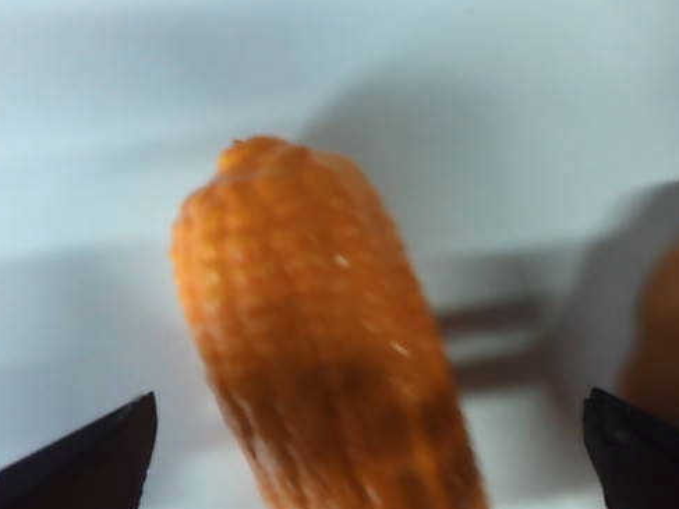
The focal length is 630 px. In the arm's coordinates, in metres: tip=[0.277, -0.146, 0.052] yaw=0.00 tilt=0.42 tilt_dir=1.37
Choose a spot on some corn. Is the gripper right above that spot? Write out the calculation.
Corn: at (336, 396)
Spot straight below the gripper: (372, 413)
Gap right in the picture ≈ -0.008 m
Gap up in the picture ≈ 0.006 m
Picture right, in the arm's axes = (cos(yaw), sin(yaw)) = (cos(0.00), sin(0.00)) = (1.000, 0.000)
Picture up, in the arm's axes = (-sin(yaw), cos(yaw)) = (0.000, 1.000)
Move = gap right × picture right + gap up × picture up = -0.008 × (1.000, 0.000) + 0.006 × (0.000, 1.000) = (-0.008, 0.006) m
New position = tip + move = (0.277, -0.146) + (-0.008, 0.006) = (0.269, -0.140) m
Length of the move = √((-0.008)² + 0.006²) = 0.010 m
Lined up (within 0.02 m)? 0.010 < 0.02, so yes
